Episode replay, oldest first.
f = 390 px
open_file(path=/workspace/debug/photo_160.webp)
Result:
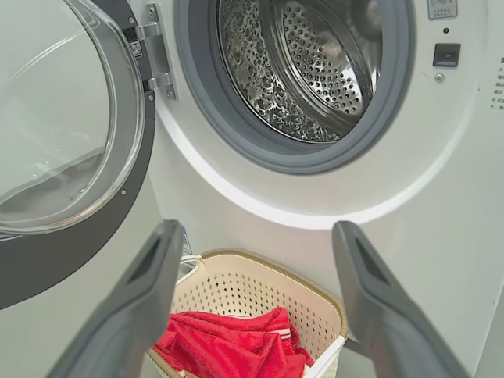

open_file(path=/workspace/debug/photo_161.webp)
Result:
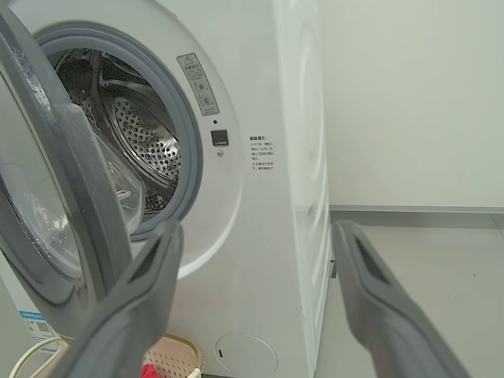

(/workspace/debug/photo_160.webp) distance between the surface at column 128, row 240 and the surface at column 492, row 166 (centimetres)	84
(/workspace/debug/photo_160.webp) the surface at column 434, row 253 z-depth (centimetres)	46
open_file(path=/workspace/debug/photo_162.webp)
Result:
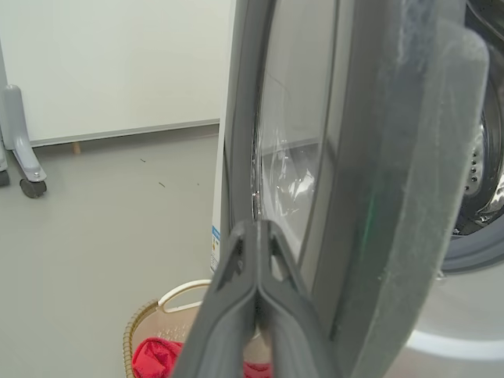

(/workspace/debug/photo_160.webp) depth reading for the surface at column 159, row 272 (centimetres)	9
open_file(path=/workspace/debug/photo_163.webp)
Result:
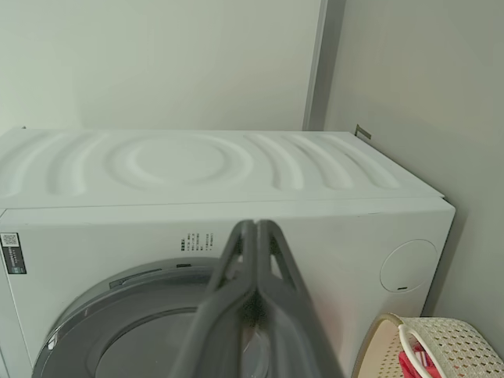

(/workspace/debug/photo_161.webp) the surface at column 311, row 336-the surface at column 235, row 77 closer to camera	surface at column 235, row 77
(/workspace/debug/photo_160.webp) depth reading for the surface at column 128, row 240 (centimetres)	99
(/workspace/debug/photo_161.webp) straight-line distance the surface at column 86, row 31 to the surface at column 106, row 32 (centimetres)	3
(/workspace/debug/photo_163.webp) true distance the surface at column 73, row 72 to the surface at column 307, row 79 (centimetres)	62
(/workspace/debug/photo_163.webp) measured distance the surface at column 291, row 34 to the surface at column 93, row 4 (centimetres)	50
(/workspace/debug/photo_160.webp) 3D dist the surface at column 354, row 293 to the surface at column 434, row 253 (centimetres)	42
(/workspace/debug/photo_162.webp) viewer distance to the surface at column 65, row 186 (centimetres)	112
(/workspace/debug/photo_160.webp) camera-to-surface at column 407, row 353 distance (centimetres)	8
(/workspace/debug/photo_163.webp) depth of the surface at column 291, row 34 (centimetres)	107
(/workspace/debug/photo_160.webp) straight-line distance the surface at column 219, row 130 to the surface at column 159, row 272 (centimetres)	52
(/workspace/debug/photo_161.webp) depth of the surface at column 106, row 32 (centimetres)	52
